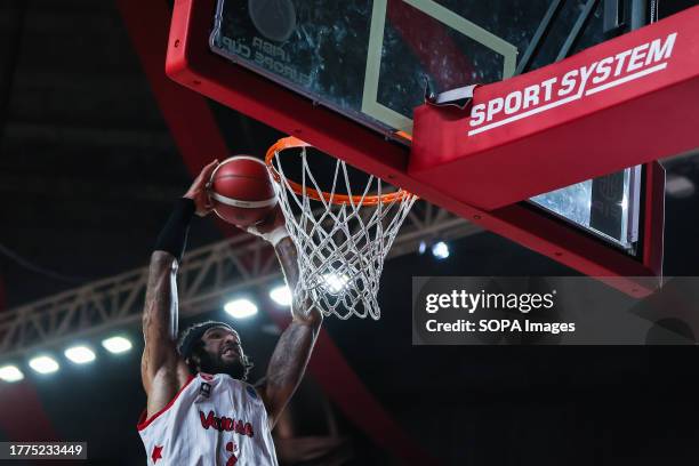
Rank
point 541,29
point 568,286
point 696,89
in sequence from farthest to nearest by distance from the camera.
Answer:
point 568,286 > point 541,29 > point 696,89

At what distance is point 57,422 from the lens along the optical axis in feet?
31.1

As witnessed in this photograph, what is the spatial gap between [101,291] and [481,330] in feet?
9.93

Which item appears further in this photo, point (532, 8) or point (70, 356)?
point (70, 356)

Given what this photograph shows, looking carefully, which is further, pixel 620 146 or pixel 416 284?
pixel 416 284

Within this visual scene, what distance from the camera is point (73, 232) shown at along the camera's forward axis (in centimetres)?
992

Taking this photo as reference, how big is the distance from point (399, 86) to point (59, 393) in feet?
24.2

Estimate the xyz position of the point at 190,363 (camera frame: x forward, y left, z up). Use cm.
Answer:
(354, 50, -41)

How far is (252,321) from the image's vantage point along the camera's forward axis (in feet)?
29.9

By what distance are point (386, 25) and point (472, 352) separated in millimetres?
6220

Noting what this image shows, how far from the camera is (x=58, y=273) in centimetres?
969

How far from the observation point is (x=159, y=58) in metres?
7.09

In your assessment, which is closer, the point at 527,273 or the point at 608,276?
the point at 608,276

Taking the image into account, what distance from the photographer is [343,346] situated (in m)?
9.04

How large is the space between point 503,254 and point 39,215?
4080 mm

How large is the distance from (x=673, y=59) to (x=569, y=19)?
3.14 ft

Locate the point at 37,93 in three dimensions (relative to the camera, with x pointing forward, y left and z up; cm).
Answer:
(940, 260, 116)

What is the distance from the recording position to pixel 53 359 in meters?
8.91

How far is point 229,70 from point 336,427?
670cm

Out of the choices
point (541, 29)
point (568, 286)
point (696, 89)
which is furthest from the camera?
point (568, 286)

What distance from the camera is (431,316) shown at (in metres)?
8.91

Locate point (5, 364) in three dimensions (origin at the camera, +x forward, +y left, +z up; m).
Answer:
(8.77, 2.68, -1.03)

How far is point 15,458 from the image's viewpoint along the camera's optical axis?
9.06 metres
